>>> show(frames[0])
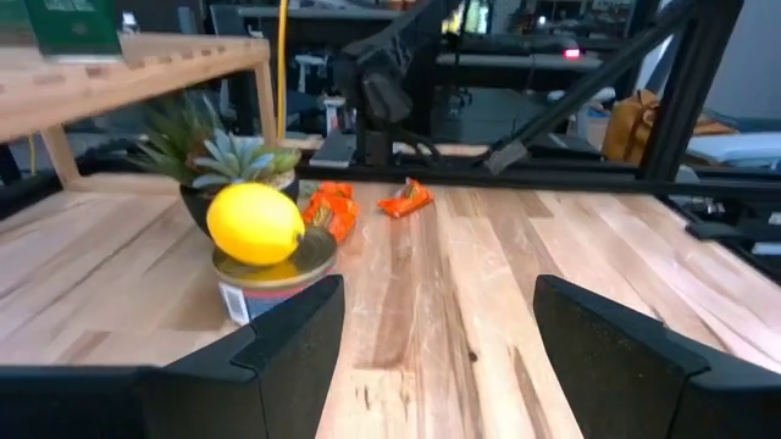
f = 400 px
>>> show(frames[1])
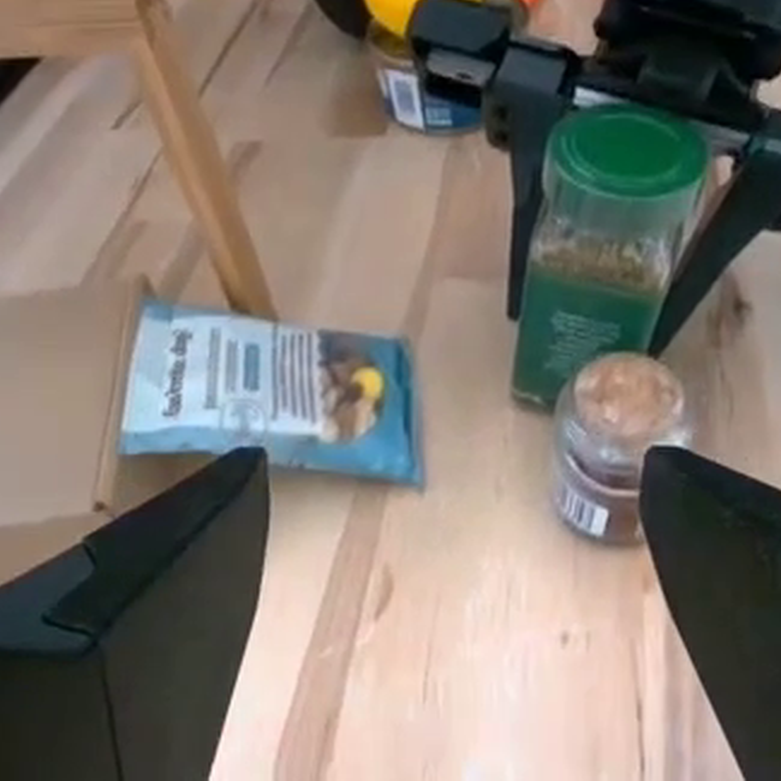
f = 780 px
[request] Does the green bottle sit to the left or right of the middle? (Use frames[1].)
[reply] right
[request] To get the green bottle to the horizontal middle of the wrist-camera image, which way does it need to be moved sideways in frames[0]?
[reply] right
